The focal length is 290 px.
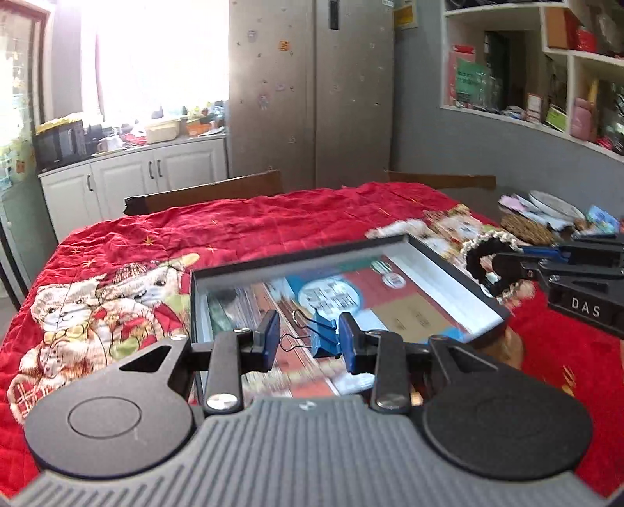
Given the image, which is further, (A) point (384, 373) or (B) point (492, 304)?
(B) point (492, 304)

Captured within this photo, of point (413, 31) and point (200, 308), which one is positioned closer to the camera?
point (200, 308)

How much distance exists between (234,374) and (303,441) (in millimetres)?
32

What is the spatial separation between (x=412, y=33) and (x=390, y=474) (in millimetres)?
1808

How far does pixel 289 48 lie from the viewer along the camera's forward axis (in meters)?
1.18

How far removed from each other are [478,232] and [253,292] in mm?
454

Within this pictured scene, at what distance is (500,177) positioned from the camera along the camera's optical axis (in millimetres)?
985

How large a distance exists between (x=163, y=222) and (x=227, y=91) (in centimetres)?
96.6

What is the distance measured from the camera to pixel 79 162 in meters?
1.36

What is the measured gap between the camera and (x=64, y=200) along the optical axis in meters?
1.42

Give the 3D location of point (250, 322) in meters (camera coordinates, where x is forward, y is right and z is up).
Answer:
(0.310, -0.064, -0.082)

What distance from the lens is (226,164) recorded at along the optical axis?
1.71 metres

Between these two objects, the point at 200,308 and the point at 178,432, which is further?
the point at 200,308

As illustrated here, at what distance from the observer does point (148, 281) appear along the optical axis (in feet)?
1.23

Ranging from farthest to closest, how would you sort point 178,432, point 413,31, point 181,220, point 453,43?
point 413,31
point 453,43
point 181,220
point 178,432

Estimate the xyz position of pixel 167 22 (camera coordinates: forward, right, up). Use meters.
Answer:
(1.460, -1.040, 1.659)

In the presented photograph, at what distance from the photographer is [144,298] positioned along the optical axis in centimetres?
34.6

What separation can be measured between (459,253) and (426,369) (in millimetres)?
426

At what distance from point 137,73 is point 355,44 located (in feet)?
5.16

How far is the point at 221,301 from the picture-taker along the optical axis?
338mm

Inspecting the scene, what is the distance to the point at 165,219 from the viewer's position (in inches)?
21.70

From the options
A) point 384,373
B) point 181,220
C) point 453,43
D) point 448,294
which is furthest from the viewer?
point 453,43

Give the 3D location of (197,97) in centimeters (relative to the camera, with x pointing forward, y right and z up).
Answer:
(179.4, -81.0, 109.4)
